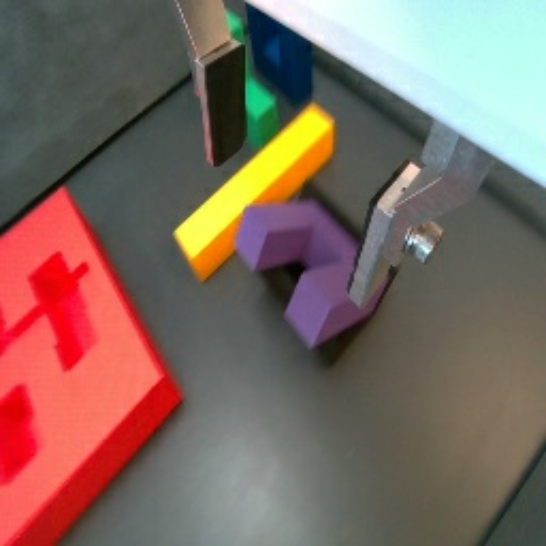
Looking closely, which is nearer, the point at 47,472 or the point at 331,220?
the point at 47,472

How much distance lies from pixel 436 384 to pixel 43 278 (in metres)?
0.393

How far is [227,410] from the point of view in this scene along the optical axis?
1.014ft

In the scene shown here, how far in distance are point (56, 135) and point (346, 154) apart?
1.272ft

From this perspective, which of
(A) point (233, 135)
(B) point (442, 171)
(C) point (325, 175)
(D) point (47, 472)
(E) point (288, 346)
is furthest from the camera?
(C) point (325, 175)

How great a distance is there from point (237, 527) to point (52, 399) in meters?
0.175

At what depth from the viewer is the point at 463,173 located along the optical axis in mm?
89

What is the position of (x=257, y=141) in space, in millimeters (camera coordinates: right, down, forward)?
(-12, -128, 426)

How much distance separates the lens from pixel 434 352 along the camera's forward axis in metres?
0.303

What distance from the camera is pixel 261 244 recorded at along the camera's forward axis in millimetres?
271

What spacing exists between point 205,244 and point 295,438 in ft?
0.540

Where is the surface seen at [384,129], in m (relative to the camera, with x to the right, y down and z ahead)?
(0.148, -0.138, 0.417)

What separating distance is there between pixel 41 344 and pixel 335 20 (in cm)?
34.3

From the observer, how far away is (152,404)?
0.283 meters

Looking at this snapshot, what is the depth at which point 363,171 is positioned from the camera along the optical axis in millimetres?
396

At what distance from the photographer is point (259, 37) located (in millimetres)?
450

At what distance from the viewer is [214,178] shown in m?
0.426

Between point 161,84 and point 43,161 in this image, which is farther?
point 161,84

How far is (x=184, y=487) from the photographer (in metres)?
0.288

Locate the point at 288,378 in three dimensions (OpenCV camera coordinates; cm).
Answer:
(2.1, 7.2, 31.3)

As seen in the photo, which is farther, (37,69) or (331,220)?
(37,69)

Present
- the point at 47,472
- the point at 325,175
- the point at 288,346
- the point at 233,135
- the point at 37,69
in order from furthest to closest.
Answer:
the point at 37,69, the point at 325,175, the point at 288,346, the point at 47,472, the point at 233,135

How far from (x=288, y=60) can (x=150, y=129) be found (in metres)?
0.211
